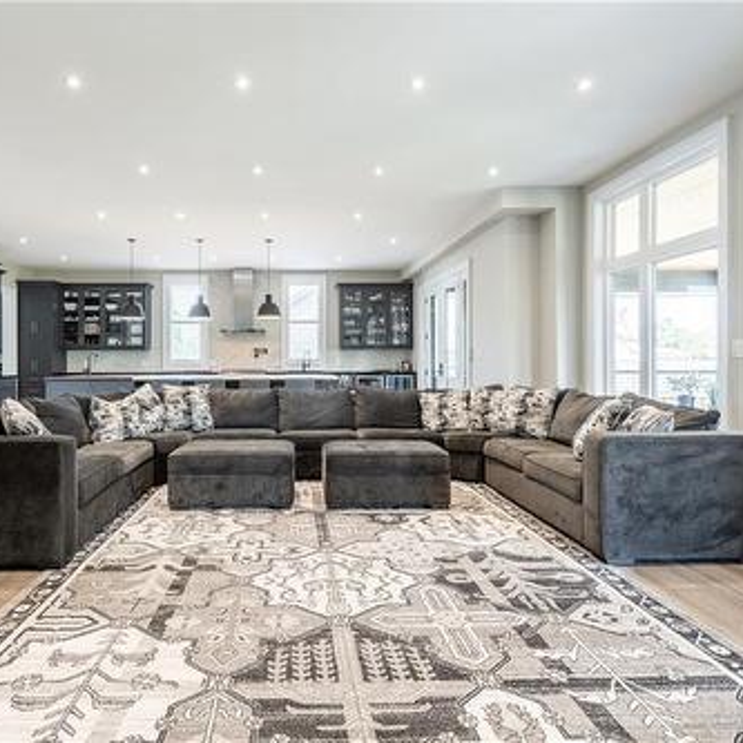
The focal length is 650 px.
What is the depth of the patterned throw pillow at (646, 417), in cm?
389.0
